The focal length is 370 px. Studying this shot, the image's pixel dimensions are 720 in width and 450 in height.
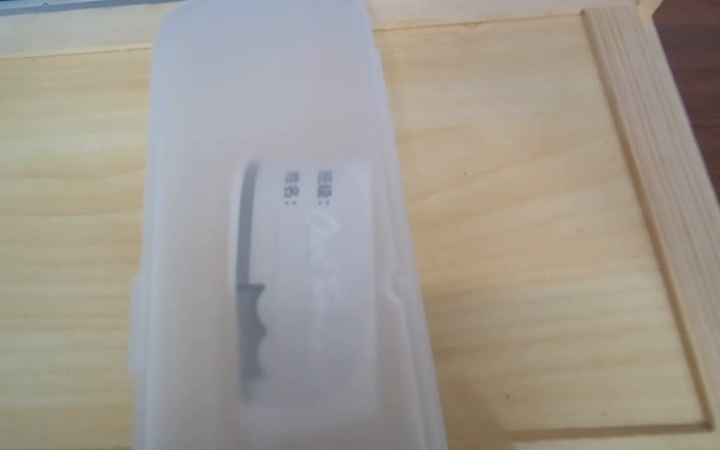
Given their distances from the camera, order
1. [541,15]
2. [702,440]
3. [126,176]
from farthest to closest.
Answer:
1. [541,15]
2. [126,176]
3. [702,440]

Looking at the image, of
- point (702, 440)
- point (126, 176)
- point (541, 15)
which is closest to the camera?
point (702, 440)

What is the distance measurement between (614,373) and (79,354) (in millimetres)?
167

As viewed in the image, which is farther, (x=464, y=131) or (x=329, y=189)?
(x=464, y=131)

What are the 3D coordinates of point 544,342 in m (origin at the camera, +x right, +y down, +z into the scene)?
(0.057, 0.035, 0.118)

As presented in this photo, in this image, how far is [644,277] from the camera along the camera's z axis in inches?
4.98

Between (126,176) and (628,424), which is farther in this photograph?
(126,176)

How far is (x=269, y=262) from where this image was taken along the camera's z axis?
0.101 m

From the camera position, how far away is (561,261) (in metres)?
0.129

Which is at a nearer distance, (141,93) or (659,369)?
(659,369)

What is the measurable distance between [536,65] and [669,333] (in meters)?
0.101

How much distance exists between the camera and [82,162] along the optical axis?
0.137 meters

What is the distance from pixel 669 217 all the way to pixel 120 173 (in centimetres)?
19.1

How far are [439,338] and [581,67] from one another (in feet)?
0.376

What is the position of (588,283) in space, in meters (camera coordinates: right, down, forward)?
(0.074, 0.019, 0.126)

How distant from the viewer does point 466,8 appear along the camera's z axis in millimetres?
167

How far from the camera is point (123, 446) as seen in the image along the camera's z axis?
0.101 metres

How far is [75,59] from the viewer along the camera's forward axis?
155 millimetres

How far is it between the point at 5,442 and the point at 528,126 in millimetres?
200

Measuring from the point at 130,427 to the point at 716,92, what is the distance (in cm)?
25.5

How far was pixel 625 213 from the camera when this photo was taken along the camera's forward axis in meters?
0.134

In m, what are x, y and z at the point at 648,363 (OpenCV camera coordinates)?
(0.087, 0.039, 0.116)

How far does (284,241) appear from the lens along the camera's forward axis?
104 millimetres
